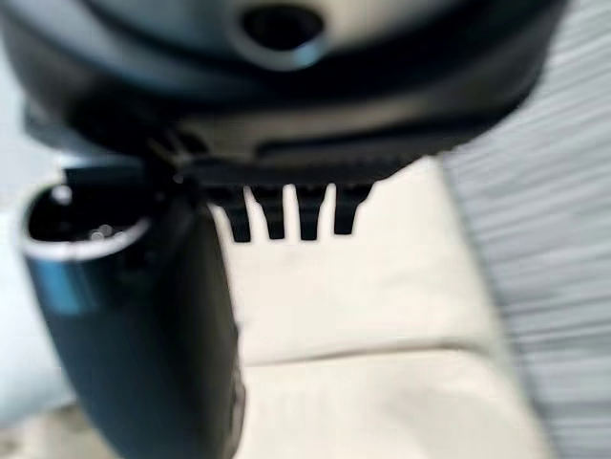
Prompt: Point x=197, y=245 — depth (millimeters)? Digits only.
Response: 66

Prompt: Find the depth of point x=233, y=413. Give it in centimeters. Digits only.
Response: 9.2

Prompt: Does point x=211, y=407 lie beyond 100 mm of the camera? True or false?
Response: false

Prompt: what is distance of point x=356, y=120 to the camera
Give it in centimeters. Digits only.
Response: 4.9

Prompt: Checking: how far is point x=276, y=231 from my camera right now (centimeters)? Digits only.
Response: 14.6

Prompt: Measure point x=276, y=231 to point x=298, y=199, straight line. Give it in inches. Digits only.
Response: 1.6

